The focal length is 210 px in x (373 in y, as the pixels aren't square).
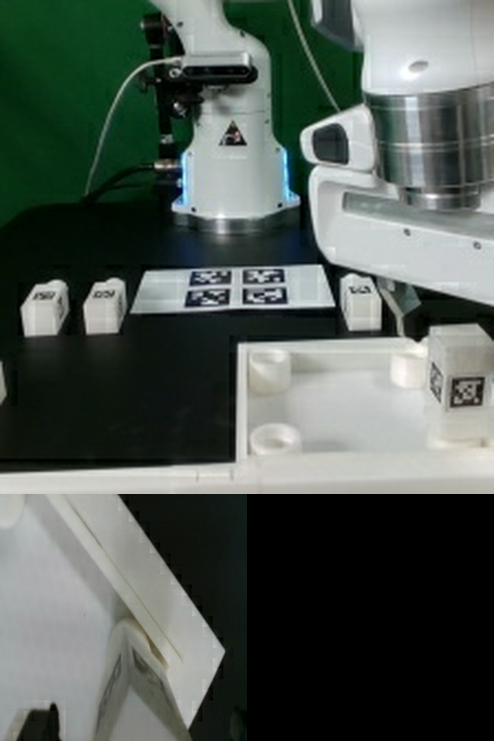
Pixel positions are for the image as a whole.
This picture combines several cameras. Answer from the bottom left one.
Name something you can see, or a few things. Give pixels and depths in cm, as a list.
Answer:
- leg (142, 686): 7.9 cm

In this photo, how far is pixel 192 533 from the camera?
0.505ft

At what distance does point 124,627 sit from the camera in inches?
5.70

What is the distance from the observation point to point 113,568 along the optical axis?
130mm

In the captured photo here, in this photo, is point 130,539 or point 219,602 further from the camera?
point 219,602

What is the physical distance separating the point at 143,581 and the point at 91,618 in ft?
0.157

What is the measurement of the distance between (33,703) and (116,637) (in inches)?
2.90

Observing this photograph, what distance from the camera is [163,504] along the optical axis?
0.499 ft

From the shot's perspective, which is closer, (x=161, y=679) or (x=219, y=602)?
(x=161, y=679)

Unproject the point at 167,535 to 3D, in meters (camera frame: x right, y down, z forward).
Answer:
(0.033, -0.035, 0.154)

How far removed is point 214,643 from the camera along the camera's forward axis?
13.5 cm

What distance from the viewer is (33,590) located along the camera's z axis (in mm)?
156

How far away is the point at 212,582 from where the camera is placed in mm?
157

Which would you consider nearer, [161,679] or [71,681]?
[161,679]

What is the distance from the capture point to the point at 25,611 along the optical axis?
0.518 ft

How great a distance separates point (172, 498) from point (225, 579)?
0.176ft

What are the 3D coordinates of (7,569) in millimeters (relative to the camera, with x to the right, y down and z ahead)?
(-85, -20, 155)

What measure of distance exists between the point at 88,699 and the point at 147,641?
5.7 cm
